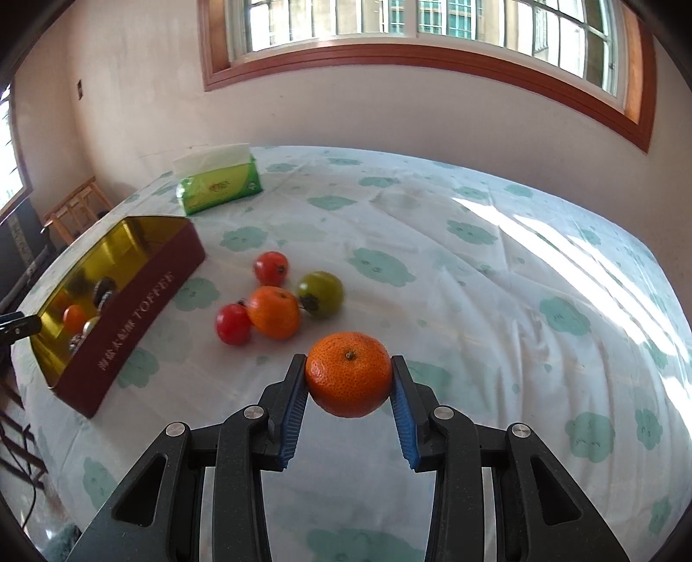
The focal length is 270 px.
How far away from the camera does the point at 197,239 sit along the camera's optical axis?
0.26 meters

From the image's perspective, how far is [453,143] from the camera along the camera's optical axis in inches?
23.88

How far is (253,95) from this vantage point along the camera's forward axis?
27.51 inches

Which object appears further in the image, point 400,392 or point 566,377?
point 566,377

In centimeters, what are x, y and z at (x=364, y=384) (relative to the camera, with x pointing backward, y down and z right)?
(-9.7, 3.5, 0.6)

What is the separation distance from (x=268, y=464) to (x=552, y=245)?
1.284ft

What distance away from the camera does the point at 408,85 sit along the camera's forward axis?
1.775 feet

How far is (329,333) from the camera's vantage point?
20.2 cm

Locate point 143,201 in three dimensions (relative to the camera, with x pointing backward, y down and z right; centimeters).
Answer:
(-44.2, -20.6, -45.7)

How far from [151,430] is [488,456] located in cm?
21.1

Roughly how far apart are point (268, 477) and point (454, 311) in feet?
0.62

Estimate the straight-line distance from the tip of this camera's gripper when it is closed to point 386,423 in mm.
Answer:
56

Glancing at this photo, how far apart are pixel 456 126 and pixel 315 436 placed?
0.75 metres

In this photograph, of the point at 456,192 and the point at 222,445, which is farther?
the point at 456,192

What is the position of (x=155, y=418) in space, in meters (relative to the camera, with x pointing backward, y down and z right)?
(-0.146, 0.095, -0.145)

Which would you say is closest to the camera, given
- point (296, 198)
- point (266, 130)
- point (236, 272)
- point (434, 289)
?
point (434, 289)

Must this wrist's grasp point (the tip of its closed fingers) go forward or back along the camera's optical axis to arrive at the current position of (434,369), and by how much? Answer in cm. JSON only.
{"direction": "forward", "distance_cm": 4.8}

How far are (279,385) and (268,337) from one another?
0.366 feet

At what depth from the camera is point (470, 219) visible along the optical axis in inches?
12.51

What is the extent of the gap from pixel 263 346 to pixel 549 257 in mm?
336

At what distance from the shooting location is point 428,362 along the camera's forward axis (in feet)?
0.59

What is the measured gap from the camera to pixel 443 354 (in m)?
0.18

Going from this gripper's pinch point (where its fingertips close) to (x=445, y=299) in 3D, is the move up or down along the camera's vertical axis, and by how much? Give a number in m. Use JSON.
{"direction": "up", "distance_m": 0.031}

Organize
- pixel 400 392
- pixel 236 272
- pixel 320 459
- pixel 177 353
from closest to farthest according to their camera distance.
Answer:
1. pixel 400 392
2. pixel 320 459
3. pixel 177 353
4. pixel 236 272

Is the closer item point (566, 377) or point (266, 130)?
point (566, 377)

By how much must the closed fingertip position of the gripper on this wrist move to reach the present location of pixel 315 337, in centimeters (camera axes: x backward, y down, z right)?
(-7.1, -0.3, -2.5)

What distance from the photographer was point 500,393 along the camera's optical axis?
0.16 m
